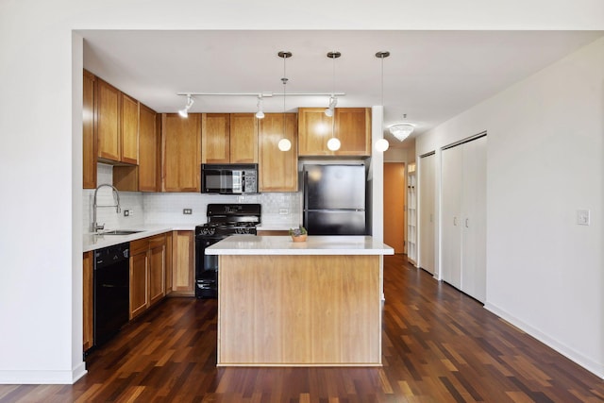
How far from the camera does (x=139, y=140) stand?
4211mm

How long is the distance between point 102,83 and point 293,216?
9.00 ft

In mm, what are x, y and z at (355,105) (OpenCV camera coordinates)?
(621, -1120, 4324)

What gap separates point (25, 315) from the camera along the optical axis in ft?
8.02

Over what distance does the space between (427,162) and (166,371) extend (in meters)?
5.02

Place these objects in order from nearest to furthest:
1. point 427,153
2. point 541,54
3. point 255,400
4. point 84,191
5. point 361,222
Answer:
point 255,400, point 541,54, point 84,191, point 361,222, point 427,153

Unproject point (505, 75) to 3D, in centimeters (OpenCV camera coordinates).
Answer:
(181, -112, 331)

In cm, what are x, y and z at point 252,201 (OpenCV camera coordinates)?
(-68, 0, 512)

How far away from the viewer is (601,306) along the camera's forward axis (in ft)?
8.46

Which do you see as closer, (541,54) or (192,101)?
(541,54)

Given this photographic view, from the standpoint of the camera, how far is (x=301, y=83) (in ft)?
11.6

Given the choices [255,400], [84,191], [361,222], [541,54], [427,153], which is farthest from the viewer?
[427,153]

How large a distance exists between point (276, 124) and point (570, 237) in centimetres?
330

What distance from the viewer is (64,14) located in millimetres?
2459

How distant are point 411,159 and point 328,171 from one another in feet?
12.0

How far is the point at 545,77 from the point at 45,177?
392cm

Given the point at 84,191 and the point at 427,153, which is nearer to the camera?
the point at 84,191

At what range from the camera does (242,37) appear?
2.55 metres

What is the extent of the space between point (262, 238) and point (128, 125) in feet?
6.65

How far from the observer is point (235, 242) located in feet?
9.57

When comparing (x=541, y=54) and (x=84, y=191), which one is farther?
(x=84, y=191)

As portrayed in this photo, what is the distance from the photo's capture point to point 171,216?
512cm

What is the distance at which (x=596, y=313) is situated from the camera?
2615 millimetres
